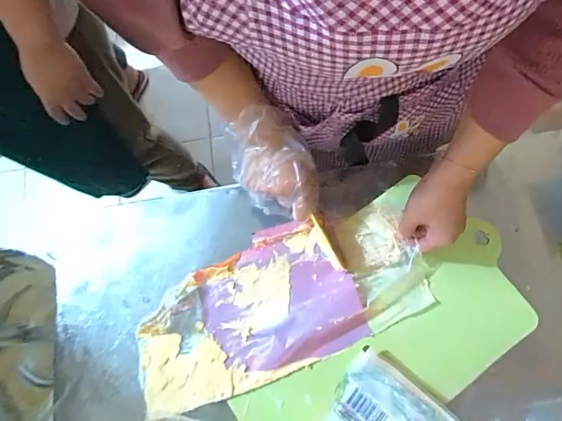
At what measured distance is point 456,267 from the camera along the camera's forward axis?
47.8 cm

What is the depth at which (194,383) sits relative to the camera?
48.0cm

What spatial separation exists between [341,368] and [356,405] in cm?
4.3

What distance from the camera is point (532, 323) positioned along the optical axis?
1.423ft

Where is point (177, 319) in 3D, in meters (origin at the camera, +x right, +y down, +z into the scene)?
(-0.122, 0.132, 0.508)

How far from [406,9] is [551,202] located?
1.806 ft

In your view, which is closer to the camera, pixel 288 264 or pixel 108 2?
pixel 108 2

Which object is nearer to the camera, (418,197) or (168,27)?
(168,27)

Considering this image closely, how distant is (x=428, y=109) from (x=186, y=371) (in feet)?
1.352

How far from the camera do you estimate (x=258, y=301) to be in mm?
499

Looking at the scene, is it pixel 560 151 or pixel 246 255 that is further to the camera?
pixel 560 151

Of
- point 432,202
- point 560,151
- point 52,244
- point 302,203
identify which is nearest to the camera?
point 432,202

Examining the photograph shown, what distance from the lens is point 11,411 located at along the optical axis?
2.935 feet

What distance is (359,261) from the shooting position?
19.13 inches

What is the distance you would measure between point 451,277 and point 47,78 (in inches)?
23.07

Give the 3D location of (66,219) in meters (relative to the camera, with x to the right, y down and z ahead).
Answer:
(-0.790, 0.032, 1.620)

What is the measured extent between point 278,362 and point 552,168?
1.644 feet

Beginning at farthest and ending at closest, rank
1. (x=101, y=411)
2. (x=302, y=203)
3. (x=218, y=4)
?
1. (x=101, y=411)
2. (x=302, y=203)
3. (x=218, y=4)

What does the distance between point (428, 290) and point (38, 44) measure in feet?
1.863

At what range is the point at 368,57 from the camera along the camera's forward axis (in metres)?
0.193

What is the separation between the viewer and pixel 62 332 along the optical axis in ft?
1.705

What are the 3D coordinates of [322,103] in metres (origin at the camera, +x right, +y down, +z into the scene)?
(0.045, -0.112, 0.410)

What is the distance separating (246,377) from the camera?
0.472 m
